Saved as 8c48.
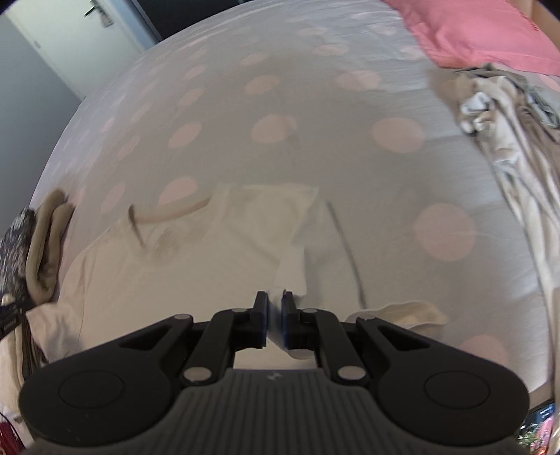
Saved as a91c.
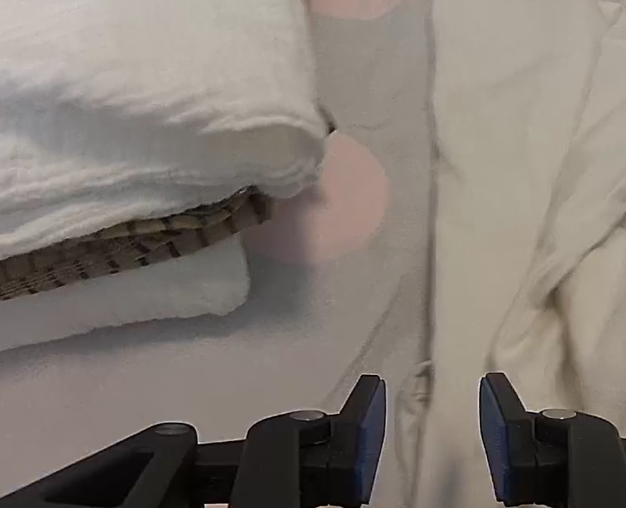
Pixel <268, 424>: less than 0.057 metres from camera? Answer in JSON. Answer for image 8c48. {"result": true}
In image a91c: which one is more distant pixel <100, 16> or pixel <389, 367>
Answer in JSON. {"result": "pixel <389, 367>"}
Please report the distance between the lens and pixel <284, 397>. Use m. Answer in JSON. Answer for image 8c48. {"result_m": 0.050}
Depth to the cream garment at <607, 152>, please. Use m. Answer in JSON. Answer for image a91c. {"result_m": 0.273}
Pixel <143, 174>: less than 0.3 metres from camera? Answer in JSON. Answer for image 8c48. {"result": false}
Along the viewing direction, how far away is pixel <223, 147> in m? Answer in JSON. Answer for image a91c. {"result_m": 0.167}
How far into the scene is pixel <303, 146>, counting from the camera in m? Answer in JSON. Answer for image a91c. {"result_m": 0.170}
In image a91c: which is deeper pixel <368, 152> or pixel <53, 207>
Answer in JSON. {"result": "pixel <368, 152>"}
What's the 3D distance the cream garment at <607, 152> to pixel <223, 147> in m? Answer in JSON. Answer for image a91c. {"result_m": 0.197}
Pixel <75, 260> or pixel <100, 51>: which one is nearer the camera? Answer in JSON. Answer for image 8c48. {"result": "pixel <75, 260>"}
